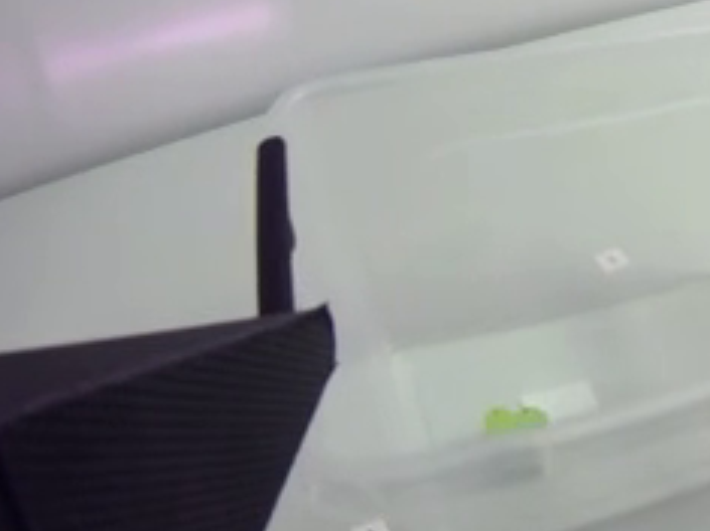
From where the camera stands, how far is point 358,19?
22.09 inches

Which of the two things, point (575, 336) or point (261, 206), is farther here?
point (575, 336)

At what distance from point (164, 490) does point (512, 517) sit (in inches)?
11.58

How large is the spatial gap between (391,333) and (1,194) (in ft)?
1.340

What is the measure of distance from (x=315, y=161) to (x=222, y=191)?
0.245m

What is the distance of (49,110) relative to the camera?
0.540 m

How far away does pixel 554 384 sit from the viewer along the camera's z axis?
376 mm

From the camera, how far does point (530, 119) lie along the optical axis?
0.994 feet

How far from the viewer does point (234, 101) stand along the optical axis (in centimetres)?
58.5

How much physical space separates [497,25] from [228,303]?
36.0cm

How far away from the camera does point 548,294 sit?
1.267ft

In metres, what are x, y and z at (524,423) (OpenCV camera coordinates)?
(0.086, 0.086, 0.351)

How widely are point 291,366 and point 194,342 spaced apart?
0.069 feet

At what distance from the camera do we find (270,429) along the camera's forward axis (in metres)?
0.095

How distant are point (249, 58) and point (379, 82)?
1.001ft

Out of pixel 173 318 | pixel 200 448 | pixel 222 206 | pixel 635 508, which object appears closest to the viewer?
pixel 200 448

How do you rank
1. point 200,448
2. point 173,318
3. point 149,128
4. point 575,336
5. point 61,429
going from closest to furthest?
point 61,429 → point 200,448 → point 575,336 → point 173,318 → point 149,128

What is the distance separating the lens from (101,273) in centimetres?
49.4

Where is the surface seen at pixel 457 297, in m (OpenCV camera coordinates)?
(0.057, 0.018, 0.381)

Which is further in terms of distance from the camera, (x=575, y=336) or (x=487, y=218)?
(x=575, y=336)

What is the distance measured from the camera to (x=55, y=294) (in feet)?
1.595

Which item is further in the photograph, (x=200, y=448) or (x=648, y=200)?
(x=648, y=200)

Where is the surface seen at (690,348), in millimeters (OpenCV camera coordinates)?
(194, 55, 370)
